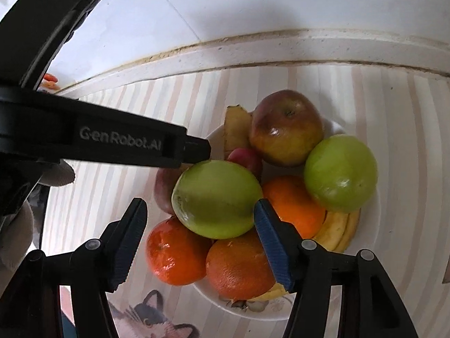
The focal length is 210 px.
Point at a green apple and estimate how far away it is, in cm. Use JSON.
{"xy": [215, 195], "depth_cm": 12.1}
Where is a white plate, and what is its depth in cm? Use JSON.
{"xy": [276, 309], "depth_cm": 14.2}
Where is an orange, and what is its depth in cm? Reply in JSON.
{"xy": [288, 195], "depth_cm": 14.6}
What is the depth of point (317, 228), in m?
0.14
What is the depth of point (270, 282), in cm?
11.7
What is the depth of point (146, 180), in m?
0.30
